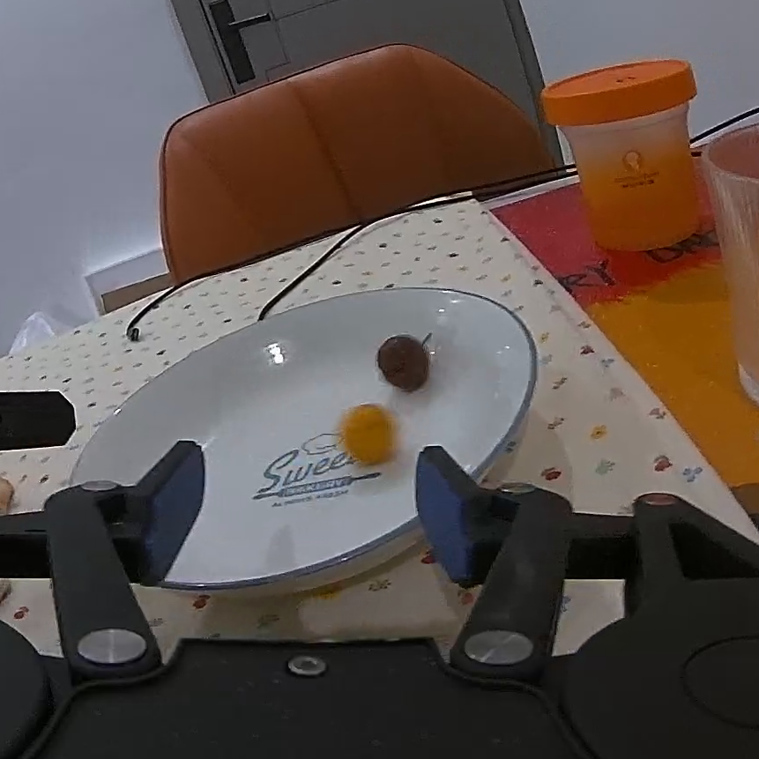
### Any orange-lidded jar in view? Format: JSON
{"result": true}

### The dark red fruit — how wide is it in reality, in centimetres? Format: JSON
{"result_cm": 2.6}

### Point to the white plate, then give the depth in centimetres. Format: JSON
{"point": [501, 353], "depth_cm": 27.0}

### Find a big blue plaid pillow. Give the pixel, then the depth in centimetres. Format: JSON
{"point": null, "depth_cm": null}

### Locate the small blurred orange fruit with one point. Format: JSON
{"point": [370, 433]}

